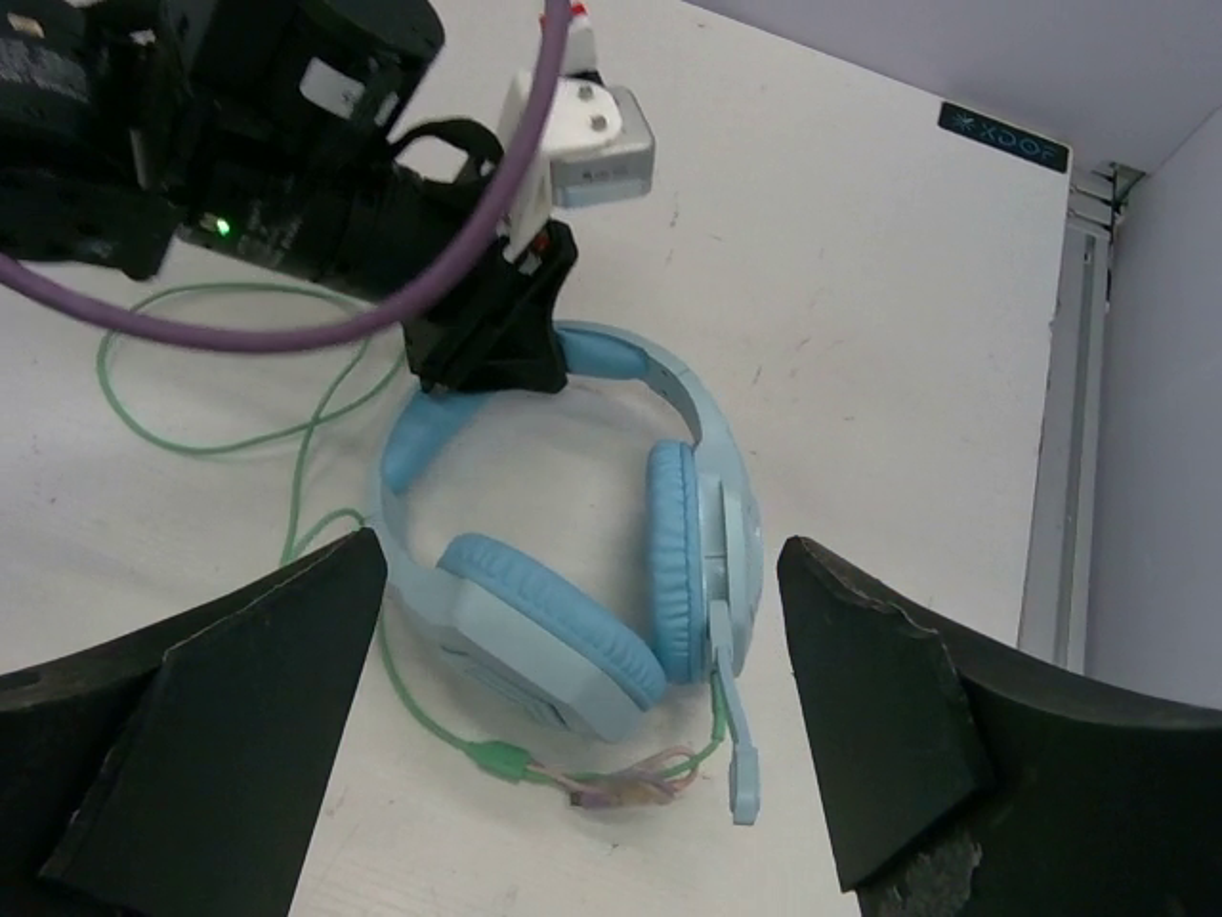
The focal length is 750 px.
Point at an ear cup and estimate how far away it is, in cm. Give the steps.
Position in the image: (516, 577)
Endpoints: (455, 539), (664, 687)
Apparent span = √((664 - 455)² + (687 - 539)²) = 256 px
True span ≈ 10.4 cm
Distance from the camera = focal length × true span / apparent span = 750 × 10.4 / 256 = 30.5 cm
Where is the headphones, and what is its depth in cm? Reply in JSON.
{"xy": [506, 619], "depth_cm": 29.0}
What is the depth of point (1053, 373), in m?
0.512
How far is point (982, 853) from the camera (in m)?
0.071
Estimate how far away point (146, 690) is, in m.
0.075
